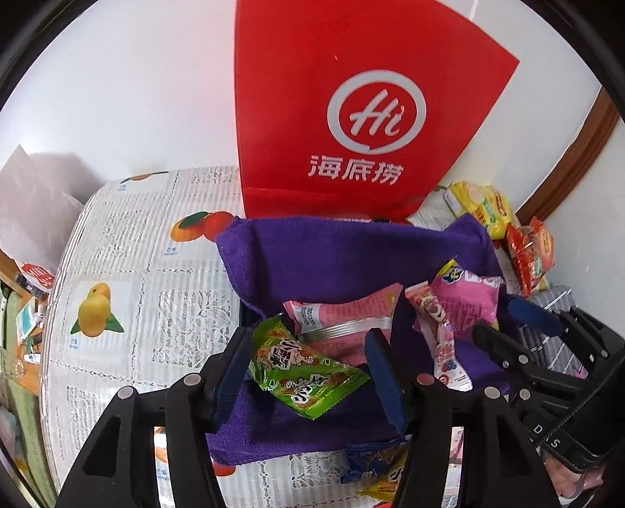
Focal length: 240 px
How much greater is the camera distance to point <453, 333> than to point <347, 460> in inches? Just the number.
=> 3.2
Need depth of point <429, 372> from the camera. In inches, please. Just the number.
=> 8.2
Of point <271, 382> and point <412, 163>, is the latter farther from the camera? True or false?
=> True.
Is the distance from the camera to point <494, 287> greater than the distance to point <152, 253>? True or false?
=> False.
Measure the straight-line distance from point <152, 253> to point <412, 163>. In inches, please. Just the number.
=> 11.7
